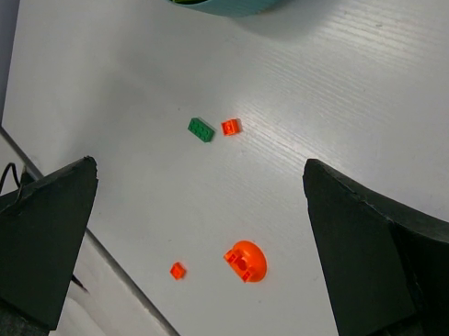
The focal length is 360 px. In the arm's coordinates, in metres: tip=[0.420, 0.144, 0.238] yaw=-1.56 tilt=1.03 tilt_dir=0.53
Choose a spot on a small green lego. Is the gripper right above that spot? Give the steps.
Small green lego: pixel (199, 127)
Going straight down, the gripper lands at: (365, 134)
Error right in the image ≈ -0.190 m
Error up in the image ≈ -0.001 m
Image right, in the arm's axes = (cos(yaw), sin(yaw)) = (cos(-1.56), sin(-1.56)) = (0.011, -1.000)
Image up, in the arm's axes = (-sin(yaw), cos(yaw)) = (1.000, 0.011)
Move = error right × image right + error up × image up = -0.190 × (0.011, -1.000) + (-0.001) × (1.000, 0.011) = (-0.003, 0.190) m
New position = tip + move = (0.420, 0.144) + (-0.003, 0.190) = (0.417, 0.334) m
Distance to move = √((-0.003)² + 0.190²) = 0.190 m
Lined up (within 0.02 m)? 0.190 ≥ 0.02, so no
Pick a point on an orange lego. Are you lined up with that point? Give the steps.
Orange lego: pixel (246, 259)
Going straight down, the gripper lands at: (365, 134)
Error right in the image ≈ -0.123 m
Error up in the image ≈ -0.146 m
Image right, in the arm's axes = (cos(yaw), sin(yaw)) = (cos(-1.56), sin(-1.56)) = (0.011, -1.000)
Image up, in the arm's axes = (-sin(yaw), cos(yaw)) = (1.000, 0.011)
Move = error right × image right + error up × image up = -0.123 × (0.011, -1.000) + (-0.146) × (1.000, 0.011) = (-0.147, 0.121) m
New position = tip + move = (0.420, 0.144) + (-0.147, 0.121) = (0.273, 0.265) m
Distance to move = √((-0.147)² + 0.121²) = 0.190 m
Lined up (within 0.02 m)? 0.190 ≥ 0.02, so no
